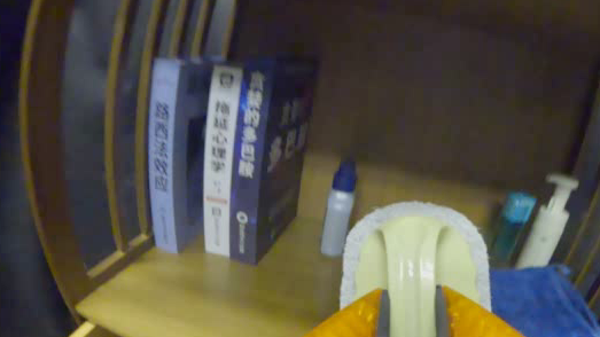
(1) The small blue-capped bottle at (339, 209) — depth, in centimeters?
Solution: 45.5
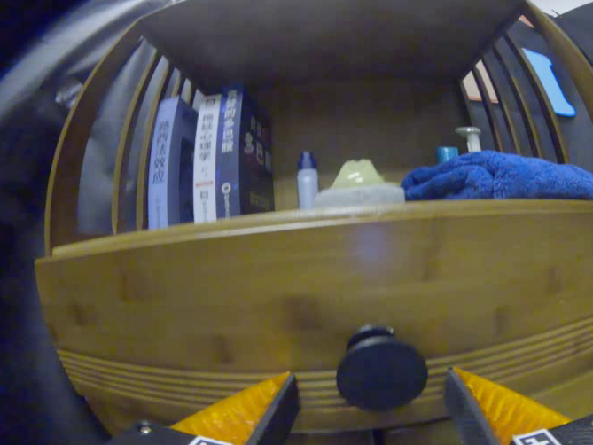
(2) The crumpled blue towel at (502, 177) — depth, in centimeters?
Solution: 17.2
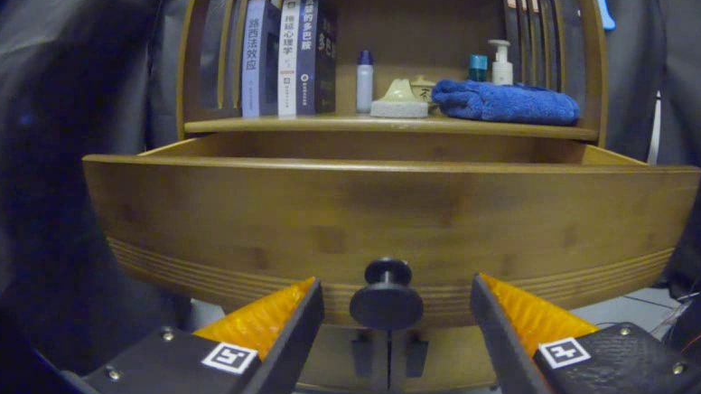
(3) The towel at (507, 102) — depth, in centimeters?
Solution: 29.7
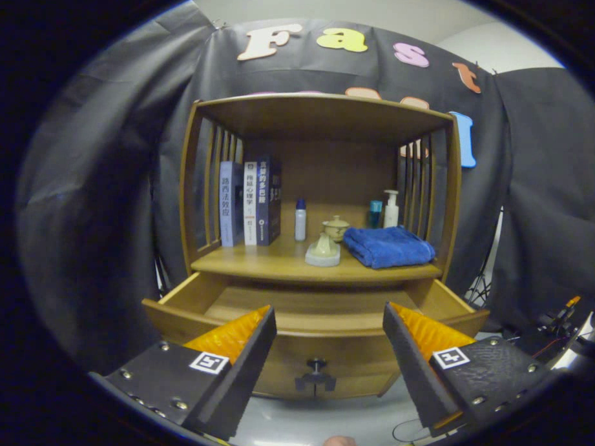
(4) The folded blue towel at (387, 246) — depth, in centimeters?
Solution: 40.0
